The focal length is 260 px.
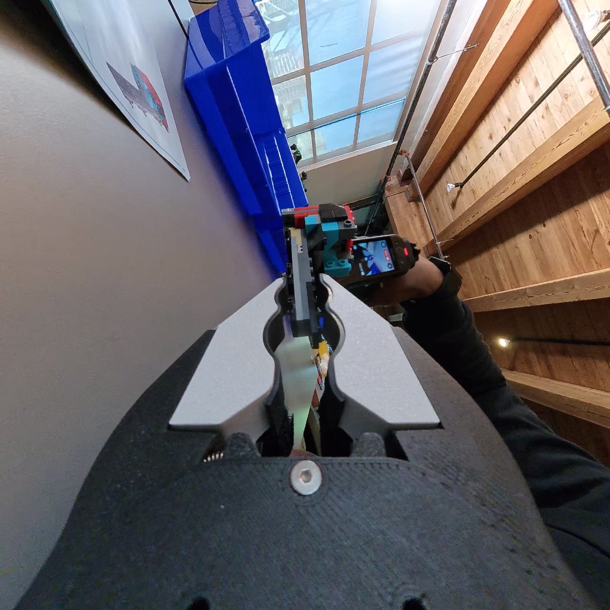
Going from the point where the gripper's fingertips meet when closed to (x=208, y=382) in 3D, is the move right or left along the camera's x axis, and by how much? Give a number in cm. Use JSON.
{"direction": "left", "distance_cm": 2.8}

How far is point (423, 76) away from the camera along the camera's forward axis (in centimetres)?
288.3

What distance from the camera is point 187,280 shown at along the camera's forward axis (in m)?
0.17

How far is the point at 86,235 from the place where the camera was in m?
0.10

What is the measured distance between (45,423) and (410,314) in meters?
0.38

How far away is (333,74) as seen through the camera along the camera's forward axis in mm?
2965

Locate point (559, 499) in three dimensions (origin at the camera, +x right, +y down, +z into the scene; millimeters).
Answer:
(291, 223, 293)

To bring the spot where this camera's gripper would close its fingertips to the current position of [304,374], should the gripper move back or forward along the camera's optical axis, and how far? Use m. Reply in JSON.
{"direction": "forward", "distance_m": 0.411}

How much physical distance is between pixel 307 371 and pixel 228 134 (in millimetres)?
495

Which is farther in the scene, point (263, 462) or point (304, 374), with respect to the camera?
point (304, 374)

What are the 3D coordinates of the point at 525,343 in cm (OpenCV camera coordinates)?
(304.9, 52.9, 353.6)

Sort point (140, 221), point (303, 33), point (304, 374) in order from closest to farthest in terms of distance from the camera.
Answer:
1. point (140, 221)
2. point (304, 374)
3. point (303, 33)

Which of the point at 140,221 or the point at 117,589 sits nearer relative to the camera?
the point at 117,589

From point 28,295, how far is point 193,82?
311 millimetres

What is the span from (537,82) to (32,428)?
3962 millimetres

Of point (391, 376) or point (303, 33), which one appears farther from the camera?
point (303, 33)

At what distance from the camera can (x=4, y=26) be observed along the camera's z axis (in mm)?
91

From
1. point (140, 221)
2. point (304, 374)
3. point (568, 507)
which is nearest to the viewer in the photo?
point (140, 221)

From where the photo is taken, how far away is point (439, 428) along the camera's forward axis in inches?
2.48

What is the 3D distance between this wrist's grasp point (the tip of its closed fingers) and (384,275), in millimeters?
114

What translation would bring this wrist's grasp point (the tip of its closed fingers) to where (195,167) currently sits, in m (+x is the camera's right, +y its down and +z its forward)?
(-0.105, -0.115, 0.092)

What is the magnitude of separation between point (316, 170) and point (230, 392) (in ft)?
16.18

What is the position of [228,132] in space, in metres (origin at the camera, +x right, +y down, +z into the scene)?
(-0.092, -0.208, 0.310)

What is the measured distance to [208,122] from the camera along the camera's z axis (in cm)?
30.6

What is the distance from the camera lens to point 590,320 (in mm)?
2594

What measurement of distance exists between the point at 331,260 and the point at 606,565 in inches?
13.81

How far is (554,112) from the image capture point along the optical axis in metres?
2.38
